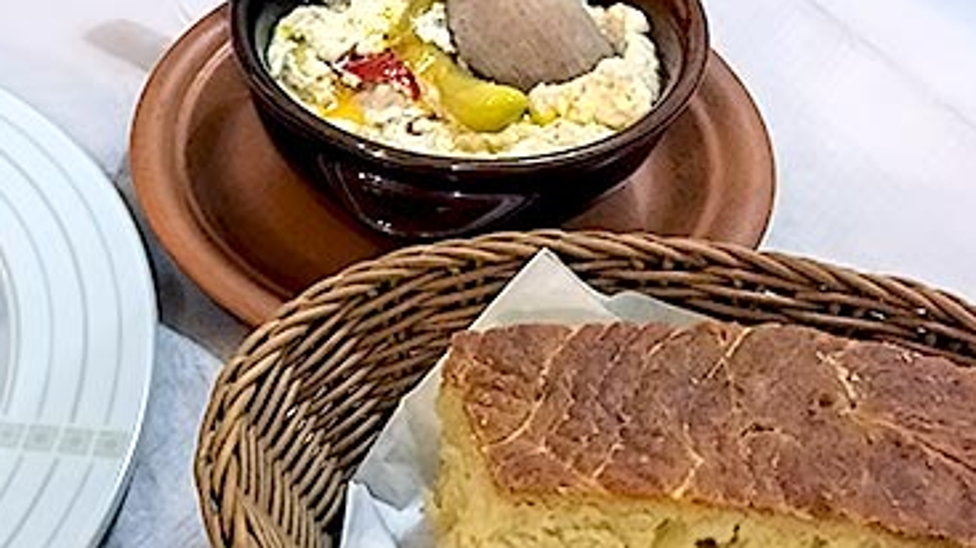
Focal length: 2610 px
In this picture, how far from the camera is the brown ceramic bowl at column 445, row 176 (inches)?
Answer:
roughly 26 inches
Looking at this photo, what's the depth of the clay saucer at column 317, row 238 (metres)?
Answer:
roughly 0.72 metres
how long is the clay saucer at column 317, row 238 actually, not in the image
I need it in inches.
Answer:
roughly 7 inches
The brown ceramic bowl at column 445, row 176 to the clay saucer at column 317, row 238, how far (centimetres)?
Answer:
roughly 6 centimetres
